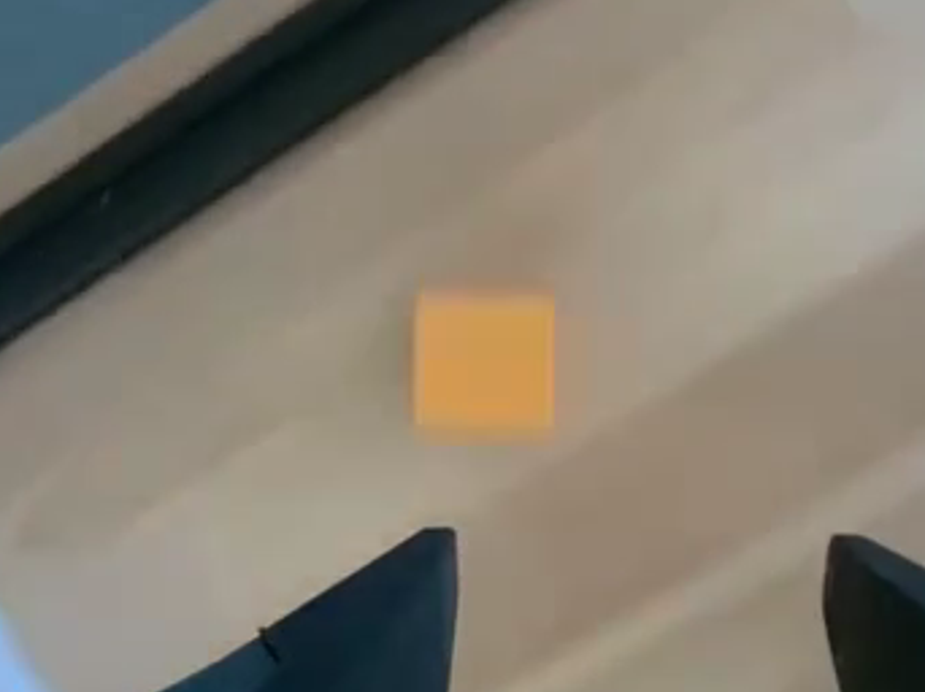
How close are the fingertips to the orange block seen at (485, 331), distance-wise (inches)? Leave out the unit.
4.1
